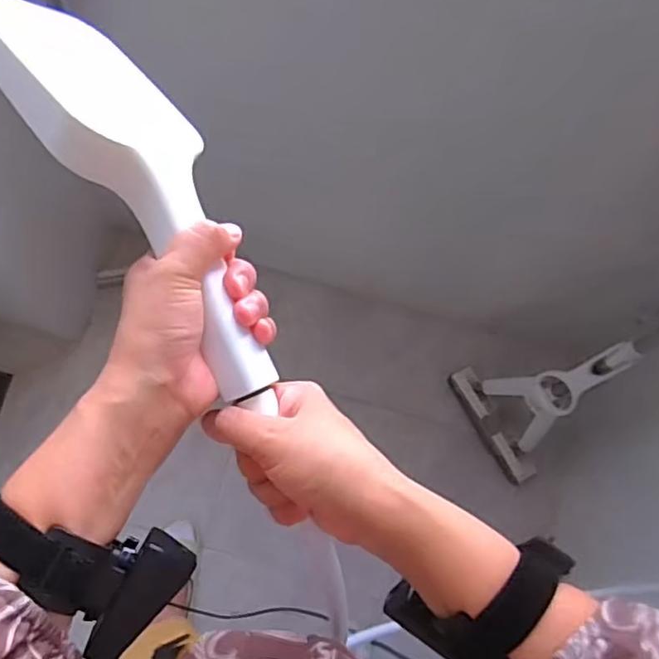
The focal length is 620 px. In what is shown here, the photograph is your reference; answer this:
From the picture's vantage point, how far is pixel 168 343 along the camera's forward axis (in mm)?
295

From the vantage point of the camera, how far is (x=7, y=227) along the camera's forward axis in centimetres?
132.5

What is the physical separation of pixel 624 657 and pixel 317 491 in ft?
0.474

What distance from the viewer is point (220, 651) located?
340mm

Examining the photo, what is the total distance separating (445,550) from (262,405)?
119 millimetres

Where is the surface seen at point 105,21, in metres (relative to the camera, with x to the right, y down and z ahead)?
(-0.325, -0.428, 0.930)

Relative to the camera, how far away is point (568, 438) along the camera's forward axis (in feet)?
4.309

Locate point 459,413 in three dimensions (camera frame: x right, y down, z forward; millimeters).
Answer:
(274, 193, 1360)

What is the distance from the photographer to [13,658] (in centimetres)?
23.9

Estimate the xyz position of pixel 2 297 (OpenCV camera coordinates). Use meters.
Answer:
(-0.754, -0.066, 1.374)

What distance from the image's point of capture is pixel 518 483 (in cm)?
136.8

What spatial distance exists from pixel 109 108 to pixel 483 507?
1.257 metres

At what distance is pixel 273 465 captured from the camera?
301 mm

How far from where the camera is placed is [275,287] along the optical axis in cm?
128.1

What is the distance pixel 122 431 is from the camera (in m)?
0.286

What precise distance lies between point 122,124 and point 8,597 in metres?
0.240

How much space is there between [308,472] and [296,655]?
133mm

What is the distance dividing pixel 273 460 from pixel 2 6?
0.274 metres
